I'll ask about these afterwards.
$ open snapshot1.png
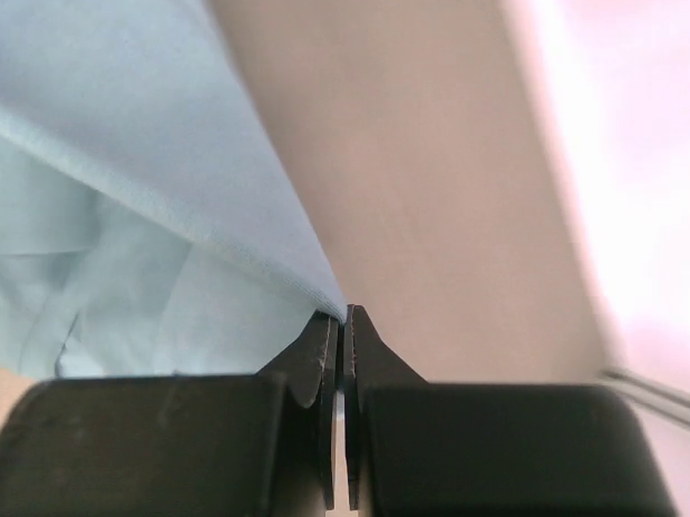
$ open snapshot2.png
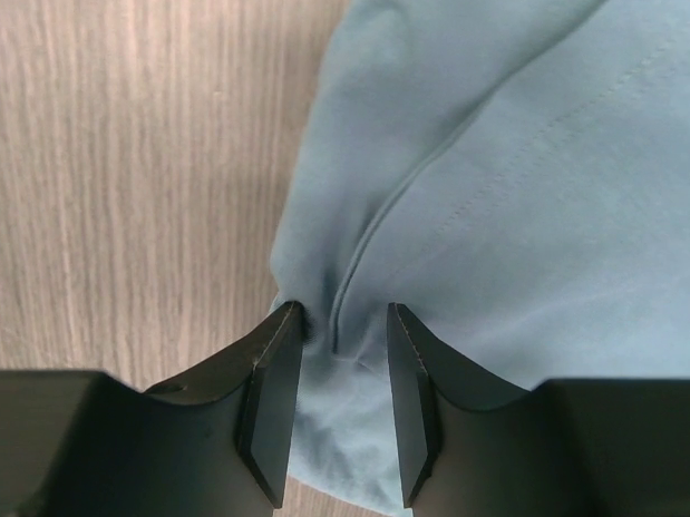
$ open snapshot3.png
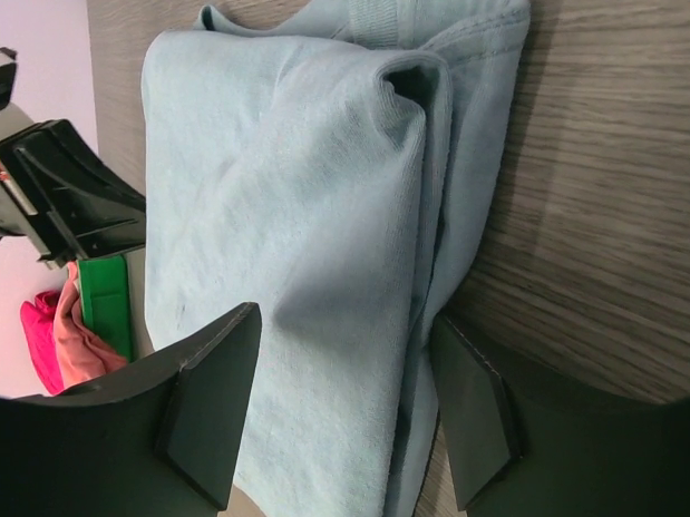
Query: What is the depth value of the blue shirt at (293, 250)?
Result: approximately 164 mm
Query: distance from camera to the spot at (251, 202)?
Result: approximately 180 mm
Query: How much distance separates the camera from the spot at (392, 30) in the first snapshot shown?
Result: approximately 346 mm
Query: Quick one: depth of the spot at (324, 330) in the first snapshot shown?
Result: approximately 114 mm
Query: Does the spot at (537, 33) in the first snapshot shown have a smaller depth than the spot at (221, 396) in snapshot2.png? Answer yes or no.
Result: no
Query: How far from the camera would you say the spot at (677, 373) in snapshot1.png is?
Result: approximately 494 mm
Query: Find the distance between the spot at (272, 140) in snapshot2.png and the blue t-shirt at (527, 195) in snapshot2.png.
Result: approximately 79 mm
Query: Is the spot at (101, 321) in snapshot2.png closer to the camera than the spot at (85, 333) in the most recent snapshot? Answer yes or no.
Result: yes
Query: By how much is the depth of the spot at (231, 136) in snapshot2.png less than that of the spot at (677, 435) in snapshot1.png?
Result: 351 mm
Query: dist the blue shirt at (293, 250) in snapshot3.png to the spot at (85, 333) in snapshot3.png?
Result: approximately 578 mm
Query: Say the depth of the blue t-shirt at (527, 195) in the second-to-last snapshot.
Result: approximately 131 mm
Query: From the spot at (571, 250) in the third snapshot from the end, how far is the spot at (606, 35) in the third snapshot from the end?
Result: approximately 218 mm
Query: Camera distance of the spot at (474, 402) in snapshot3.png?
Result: approximately 96 mm
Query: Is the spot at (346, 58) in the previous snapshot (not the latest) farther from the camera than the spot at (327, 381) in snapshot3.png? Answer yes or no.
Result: no
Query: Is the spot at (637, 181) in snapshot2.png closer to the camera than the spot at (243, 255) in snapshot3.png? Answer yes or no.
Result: yes
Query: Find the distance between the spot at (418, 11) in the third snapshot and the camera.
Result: approximately 137 mm
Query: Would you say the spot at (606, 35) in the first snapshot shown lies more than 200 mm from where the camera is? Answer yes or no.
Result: yes
